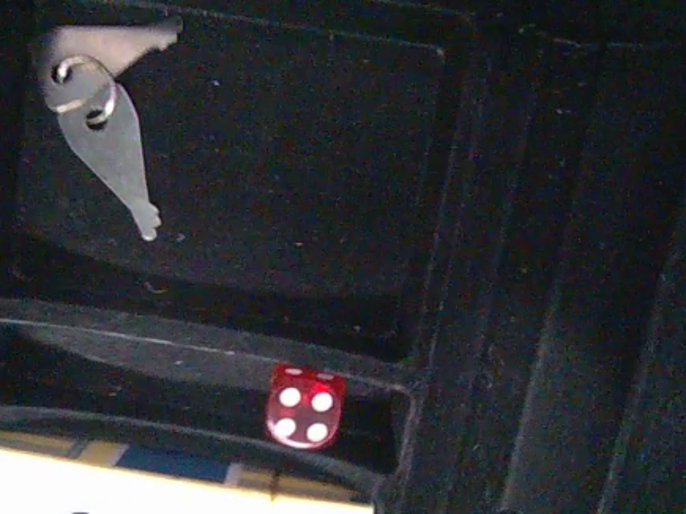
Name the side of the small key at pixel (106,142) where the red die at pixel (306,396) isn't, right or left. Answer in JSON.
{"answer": "left"}
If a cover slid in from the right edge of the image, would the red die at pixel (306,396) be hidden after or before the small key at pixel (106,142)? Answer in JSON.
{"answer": "before"}
